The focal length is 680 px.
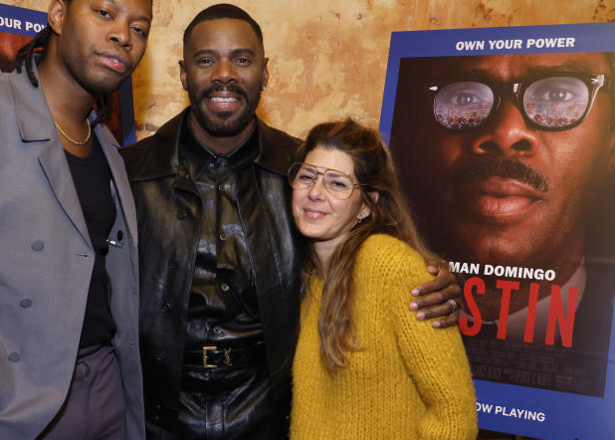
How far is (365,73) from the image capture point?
311 centimetres

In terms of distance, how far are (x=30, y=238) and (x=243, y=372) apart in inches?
30.8

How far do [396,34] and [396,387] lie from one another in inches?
57.0

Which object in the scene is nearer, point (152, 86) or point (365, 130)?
point (365, 130)

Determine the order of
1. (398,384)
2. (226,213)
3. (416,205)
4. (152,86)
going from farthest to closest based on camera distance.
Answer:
(152,86) > (416,205) > (226,213) > (398,384)

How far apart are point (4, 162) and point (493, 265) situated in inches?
63.2

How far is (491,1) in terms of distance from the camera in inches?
124

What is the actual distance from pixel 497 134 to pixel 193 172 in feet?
3.45

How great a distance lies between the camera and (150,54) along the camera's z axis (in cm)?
292

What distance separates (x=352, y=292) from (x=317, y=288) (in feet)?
0.58

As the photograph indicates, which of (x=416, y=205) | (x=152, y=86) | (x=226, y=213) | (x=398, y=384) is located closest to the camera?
(x=398, y=384)

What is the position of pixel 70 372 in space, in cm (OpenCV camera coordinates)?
(-55, 36, 152)

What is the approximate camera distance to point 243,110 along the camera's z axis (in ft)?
7.01

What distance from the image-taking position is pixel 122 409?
1.75m

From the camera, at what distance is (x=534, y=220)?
2.34 metres

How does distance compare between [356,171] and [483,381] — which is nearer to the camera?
[356,171]

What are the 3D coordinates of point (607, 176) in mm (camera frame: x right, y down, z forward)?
(967, -138, 2310)

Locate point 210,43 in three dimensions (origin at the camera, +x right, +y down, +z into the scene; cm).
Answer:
(-31, -56, 216)

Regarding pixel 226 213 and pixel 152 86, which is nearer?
pixel 226 213

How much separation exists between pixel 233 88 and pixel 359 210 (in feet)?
1.93

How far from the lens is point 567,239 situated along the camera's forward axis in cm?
232

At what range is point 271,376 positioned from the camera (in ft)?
6.57

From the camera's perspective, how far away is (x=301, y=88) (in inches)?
120
